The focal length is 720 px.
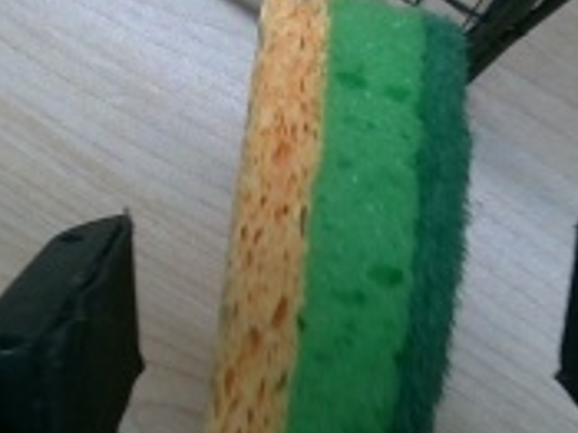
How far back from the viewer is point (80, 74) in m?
0.186

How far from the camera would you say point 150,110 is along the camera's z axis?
186 millimetres

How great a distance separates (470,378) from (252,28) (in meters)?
0.106

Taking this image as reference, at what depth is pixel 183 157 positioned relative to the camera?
0.607 feet

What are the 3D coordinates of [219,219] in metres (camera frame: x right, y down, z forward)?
(-0.018, 0.001, 0.184)

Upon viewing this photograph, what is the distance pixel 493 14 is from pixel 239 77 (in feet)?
0.213

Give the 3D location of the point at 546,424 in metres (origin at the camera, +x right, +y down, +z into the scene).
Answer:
(0.066, 0.053, 0.182)

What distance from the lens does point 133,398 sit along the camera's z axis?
0.596 feet

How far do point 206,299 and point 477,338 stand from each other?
0.229 ft

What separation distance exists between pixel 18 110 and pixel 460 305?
0.124 m

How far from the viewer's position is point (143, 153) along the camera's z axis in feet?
0.607

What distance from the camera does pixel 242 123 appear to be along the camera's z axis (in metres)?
0.185

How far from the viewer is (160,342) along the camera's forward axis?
18.3cm

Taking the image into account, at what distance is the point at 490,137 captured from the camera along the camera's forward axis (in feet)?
0.608
